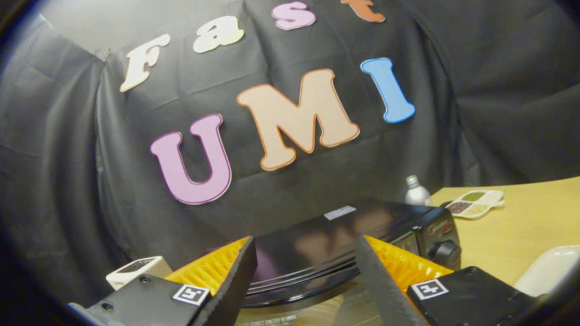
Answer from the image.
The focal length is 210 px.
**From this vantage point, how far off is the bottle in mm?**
Somewhere near 434 millimetres.

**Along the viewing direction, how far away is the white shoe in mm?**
I don't see any white shoe in this image.

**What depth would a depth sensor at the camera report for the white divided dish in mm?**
390 millimetres or so.

